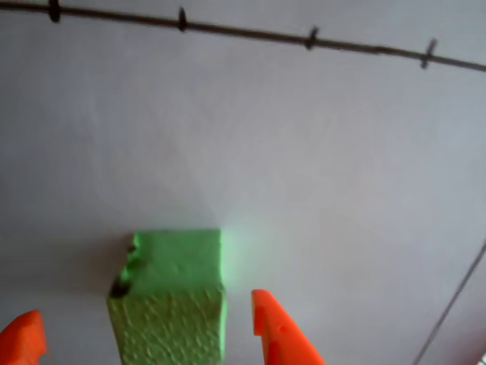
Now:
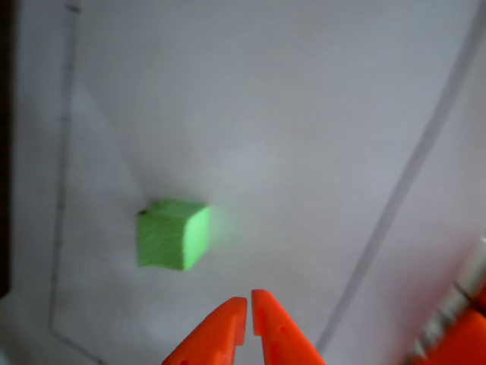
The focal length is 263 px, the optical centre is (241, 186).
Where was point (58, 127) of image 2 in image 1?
out of view
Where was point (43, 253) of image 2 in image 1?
out of view
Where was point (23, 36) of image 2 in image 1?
out of view
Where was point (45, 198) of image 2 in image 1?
out of view
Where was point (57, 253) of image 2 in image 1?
out of view
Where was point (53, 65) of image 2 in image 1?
out of view
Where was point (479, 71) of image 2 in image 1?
out of view
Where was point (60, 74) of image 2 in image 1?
out of view
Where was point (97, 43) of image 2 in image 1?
out of view
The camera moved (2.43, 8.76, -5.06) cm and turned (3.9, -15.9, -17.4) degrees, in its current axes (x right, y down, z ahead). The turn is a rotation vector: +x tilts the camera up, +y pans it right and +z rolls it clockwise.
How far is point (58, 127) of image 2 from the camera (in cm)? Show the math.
In image 1: out of view, so can't triangulate
Depth ≈ 21.1 cm
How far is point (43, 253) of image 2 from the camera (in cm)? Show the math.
In image 1: out of view, so can't triangulate
Depth ≈ 23.9 cm
